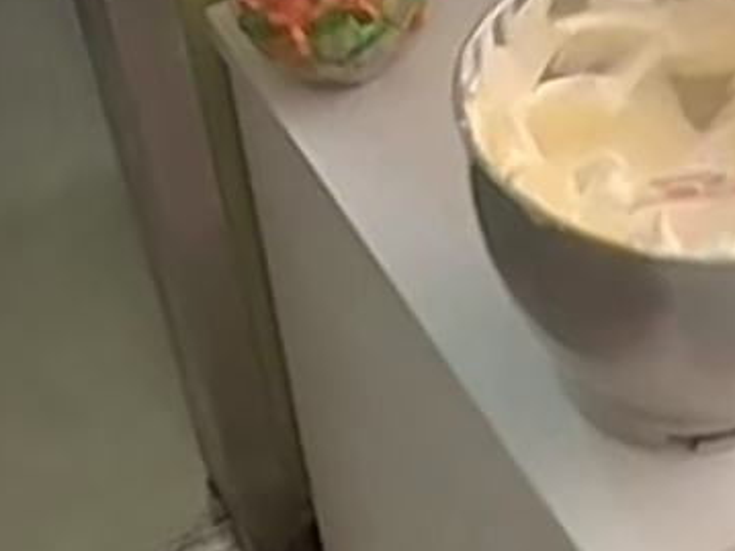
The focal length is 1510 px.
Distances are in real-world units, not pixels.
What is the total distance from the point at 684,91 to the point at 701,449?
21.9cm

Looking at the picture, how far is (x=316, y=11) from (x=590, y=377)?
0.382 metres

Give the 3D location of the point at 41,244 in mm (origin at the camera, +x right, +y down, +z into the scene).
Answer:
(-449, -45, 2229)

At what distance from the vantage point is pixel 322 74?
106.8cm

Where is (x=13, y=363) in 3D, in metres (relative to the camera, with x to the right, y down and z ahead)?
(-0.467, 0.116, 2.145)

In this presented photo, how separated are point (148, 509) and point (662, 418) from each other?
1.294m

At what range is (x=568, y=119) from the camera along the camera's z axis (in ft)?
2.836

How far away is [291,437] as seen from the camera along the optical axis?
172.8 centimetres

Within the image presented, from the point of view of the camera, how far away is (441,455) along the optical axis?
160.7 cm

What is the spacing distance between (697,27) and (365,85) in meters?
0.321

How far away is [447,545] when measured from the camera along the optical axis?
1601mm

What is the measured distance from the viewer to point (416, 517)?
162.6 cm

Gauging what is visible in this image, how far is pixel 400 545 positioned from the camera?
5.384 ft

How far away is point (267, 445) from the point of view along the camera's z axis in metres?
1.737

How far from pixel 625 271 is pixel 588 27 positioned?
168 mm

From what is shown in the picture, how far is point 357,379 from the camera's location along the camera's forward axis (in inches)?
65.10

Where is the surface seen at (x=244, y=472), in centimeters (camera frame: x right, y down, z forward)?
(-13.3, 22.0, 175.8)
